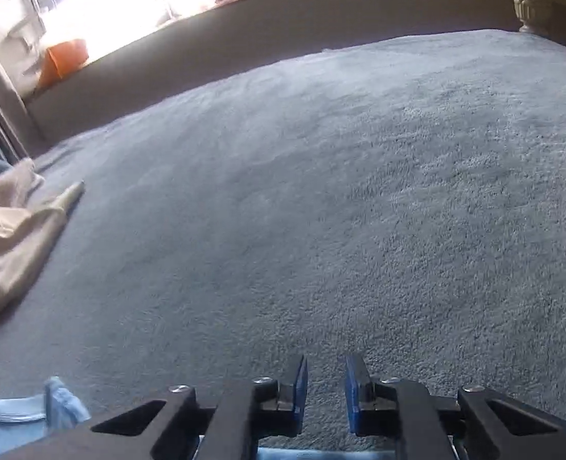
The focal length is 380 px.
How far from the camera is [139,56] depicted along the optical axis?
130.2 centimetres

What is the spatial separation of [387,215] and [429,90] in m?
0.24

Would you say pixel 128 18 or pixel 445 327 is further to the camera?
pixel 128 18

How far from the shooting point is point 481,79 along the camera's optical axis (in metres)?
0.40

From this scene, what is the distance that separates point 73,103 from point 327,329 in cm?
162.0

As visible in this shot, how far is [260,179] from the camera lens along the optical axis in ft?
1.13

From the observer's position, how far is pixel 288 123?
0.43 metres

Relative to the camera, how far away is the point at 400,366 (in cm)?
16.8

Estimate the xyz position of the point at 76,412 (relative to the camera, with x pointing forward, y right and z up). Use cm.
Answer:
(18.5, -12.7, -10.3)

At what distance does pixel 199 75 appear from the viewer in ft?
4.41

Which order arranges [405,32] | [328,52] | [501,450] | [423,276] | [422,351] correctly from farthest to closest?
[405,32] > [328,52] > [423,276] > [422,351] > [501,450]

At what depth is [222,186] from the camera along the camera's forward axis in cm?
35.7

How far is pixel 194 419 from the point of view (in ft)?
0.26

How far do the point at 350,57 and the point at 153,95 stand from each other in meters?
1.03

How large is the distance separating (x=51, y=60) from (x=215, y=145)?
1455mm

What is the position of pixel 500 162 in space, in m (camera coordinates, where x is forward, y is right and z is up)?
(0.267, 0.170, 0.058)

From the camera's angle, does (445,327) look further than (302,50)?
No

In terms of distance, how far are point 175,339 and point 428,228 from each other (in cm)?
17.5

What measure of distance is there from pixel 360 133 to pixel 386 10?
3.531ft

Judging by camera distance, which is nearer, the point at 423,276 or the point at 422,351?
the point at 422,351

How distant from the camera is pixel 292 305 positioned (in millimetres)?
219

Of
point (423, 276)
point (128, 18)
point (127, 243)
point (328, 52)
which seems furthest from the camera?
point (128, 18)

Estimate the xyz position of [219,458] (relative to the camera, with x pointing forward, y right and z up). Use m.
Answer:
(0.059, -0.012, -0.040)
